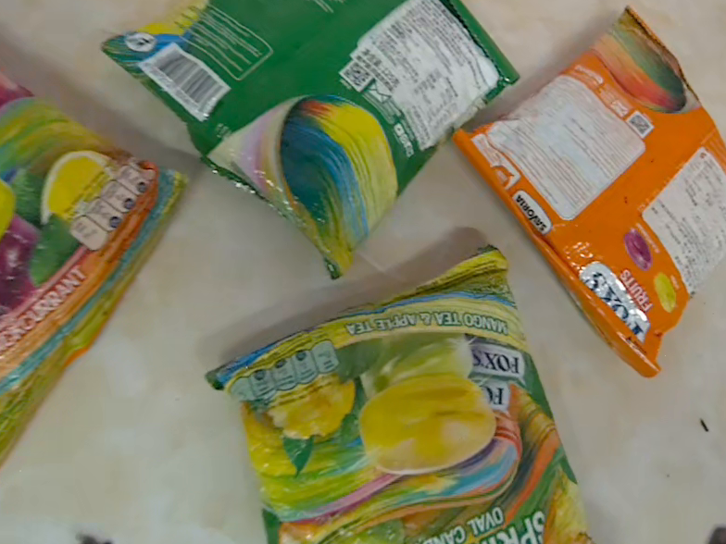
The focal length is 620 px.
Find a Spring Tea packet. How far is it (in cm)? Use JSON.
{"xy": [607, 162], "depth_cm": 30.2}
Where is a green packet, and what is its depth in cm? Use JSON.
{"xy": [322, 66], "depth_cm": 27.8}
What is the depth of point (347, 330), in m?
0.247
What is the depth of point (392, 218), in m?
0.297
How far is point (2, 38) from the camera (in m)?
0.272
